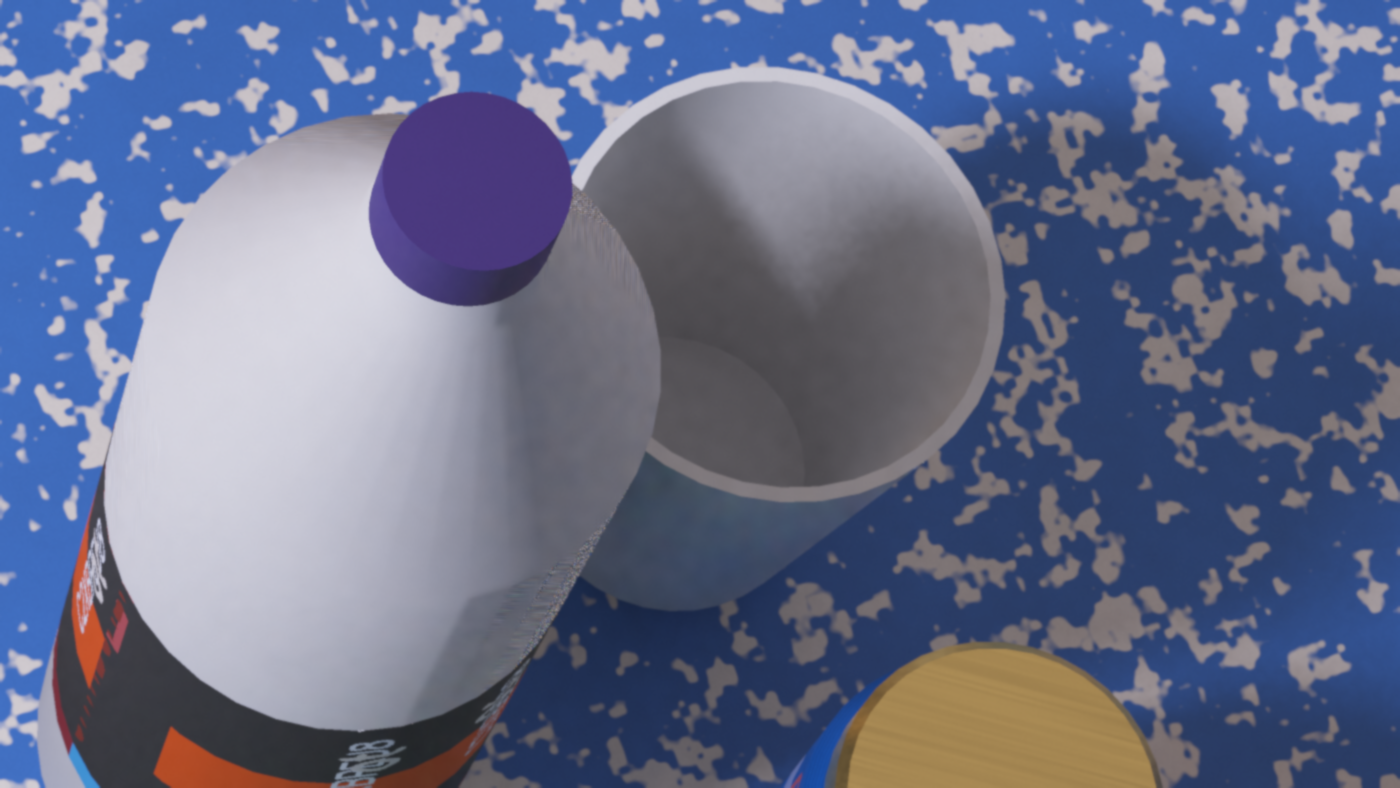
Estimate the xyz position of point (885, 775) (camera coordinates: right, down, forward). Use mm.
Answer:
(35, 72, 1000)

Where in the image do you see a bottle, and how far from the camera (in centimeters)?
[352,461], 86.8 centimeters

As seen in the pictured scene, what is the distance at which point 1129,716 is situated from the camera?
1.015 metres

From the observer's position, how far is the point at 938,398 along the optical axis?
3.519ft

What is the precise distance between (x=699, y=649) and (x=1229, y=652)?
11.8cm

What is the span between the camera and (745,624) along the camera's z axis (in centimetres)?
114.6

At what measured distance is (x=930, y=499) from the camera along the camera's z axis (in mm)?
1165

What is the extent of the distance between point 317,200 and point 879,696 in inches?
7.52

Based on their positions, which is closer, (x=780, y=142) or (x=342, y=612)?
(x=342, y=612)

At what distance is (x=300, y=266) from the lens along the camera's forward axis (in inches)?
33.90

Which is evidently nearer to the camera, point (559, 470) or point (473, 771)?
point (559, 470)

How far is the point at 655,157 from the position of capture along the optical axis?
107.9 centimetres

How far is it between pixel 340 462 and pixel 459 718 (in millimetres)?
118

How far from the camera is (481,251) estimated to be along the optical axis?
82.6 centimetres

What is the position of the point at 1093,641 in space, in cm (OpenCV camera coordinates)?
(8.6, 5.4, 116.1)

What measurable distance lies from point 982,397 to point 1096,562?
0.146 ft

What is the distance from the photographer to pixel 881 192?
1085 mm

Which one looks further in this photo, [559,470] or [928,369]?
[928,369]
